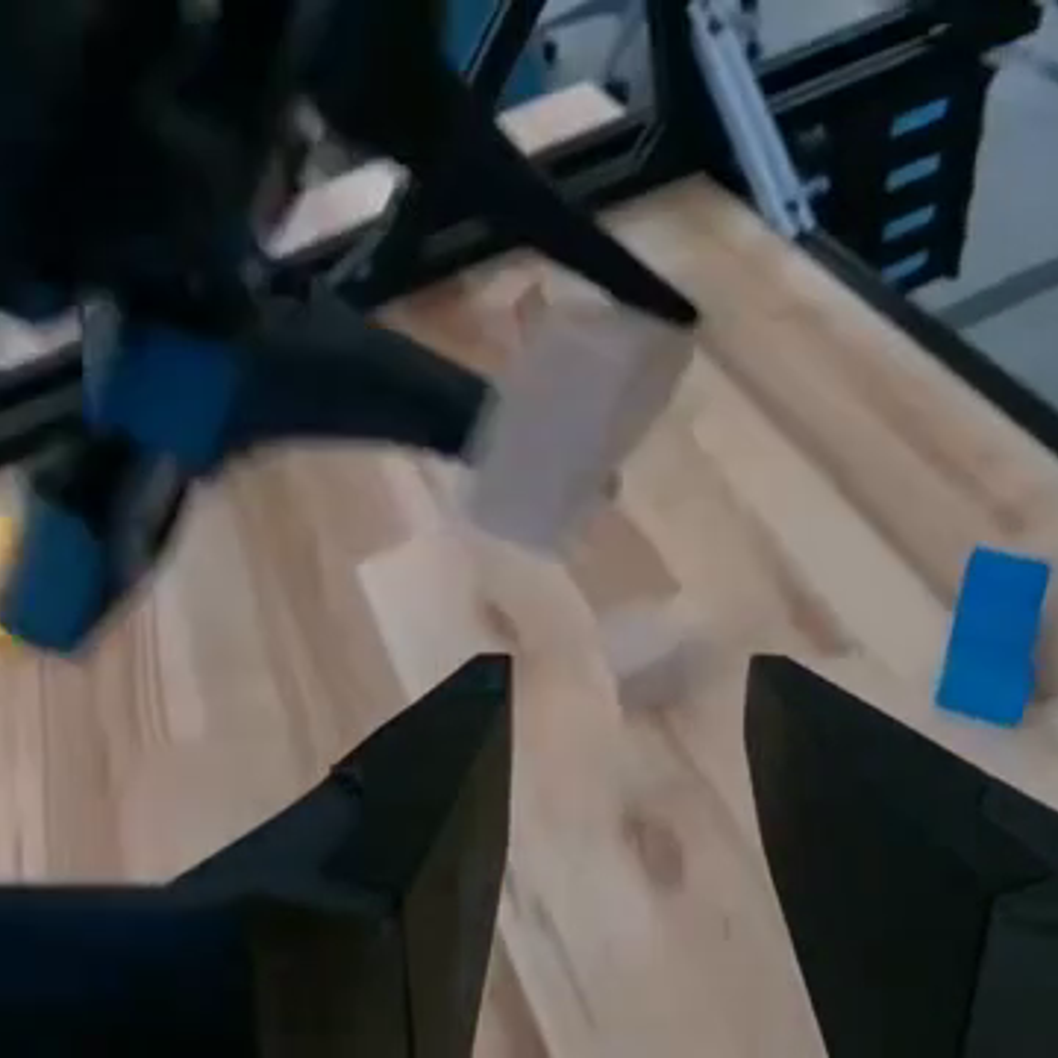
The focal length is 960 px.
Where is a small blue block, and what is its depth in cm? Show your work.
Location: (985, 680)
Opposite edges: (978, 719), (1016, 556)
Span in the image = sqrt((1016 - 978)**2 + (719 - 556)**2) = 167 px
True span ~ 6.5 cm
Depth = focal length * true span / span in the image = 960 * 6.5 / 167 = 37.4 cm
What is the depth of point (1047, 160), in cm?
201.2
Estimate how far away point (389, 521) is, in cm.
48.9
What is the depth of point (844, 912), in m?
0.08
